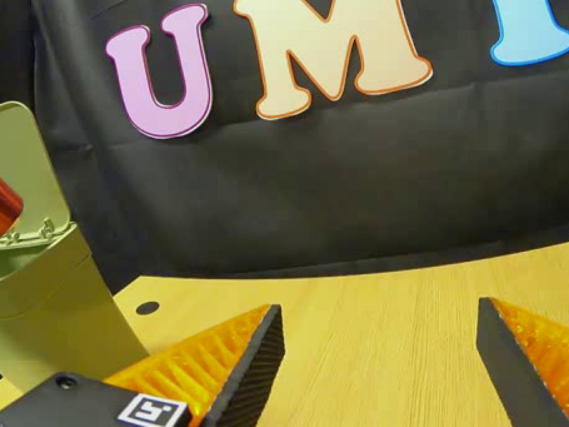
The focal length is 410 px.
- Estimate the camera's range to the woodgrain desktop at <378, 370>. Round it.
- 0.50 m
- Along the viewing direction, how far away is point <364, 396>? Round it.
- 0.46 m
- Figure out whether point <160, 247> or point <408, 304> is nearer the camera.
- Point <408, 304>
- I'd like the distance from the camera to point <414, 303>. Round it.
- 0.63 m
